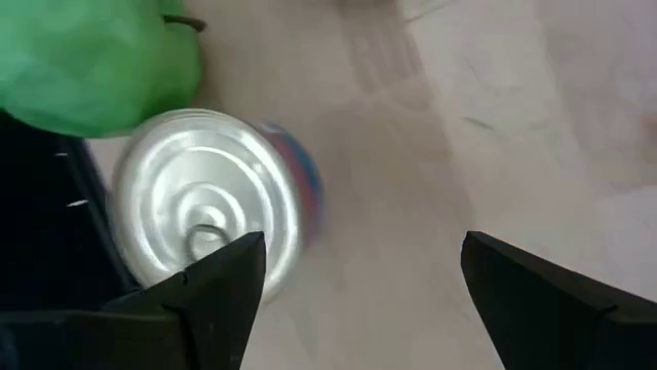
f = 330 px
With respect to the fingers, the tin can at column 210, row 210 is located on the left.
To grasp the green apple at column 92, row 51, the jaws have to slide left.
The gripper's remaining advance to be level with the tin can at column 210, row 210 is 2.0 cm.
In the wrist camera image, pointing straight at the green apple at column 92, row 51 requires the gripper to move up.
